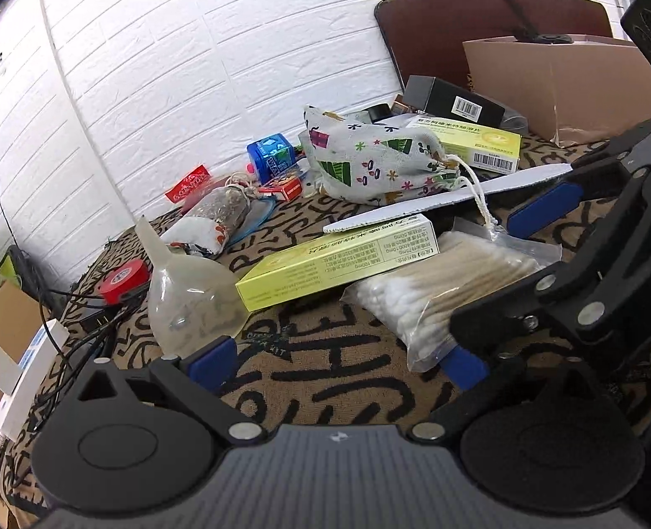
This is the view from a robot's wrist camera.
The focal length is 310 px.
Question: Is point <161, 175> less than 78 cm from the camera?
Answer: yep

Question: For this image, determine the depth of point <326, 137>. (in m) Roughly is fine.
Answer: 0.25

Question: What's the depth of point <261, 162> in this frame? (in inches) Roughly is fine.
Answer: 15

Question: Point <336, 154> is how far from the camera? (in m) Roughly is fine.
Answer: 0.25

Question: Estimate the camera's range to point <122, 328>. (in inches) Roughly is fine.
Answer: 10

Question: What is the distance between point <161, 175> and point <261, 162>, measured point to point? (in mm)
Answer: 292

